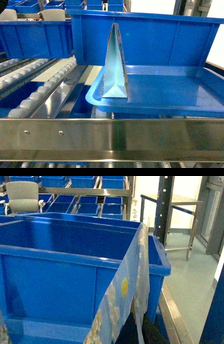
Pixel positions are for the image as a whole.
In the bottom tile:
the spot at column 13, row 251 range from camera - 0.395 meters
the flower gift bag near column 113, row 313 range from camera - 0.133 meters
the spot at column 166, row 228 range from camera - 0.841 meters
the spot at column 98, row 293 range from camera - 0.407 meters
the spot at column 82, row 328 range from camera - 0.418 meters
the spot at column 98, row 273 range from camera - 0.395 meters
